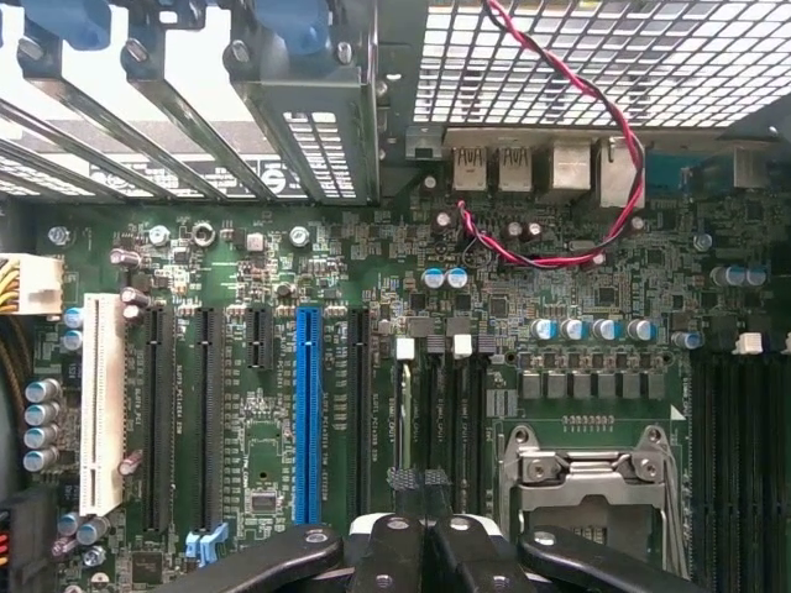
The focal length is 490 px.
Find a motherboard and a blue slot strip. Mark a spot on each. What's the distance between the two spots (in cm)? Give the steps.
Motherboard: pixel (325, 358), depth ≈ 20.5 cm
Blue slot strip: pixel (309, 394), depth ≈ 19.8 cm
Offset in the image plane ≈ 1.5 cm
Depth offset = 20.5 − 19.8 = 0.7 cm
Straight-line distance = √(offset in the image plane² + depth offset²) = √(1.5² + 0.7²) = 1.7 cm
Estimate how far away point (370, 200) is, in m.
0.200
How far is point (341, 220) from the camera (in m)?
0.206
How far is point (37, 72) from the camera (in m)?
0.097
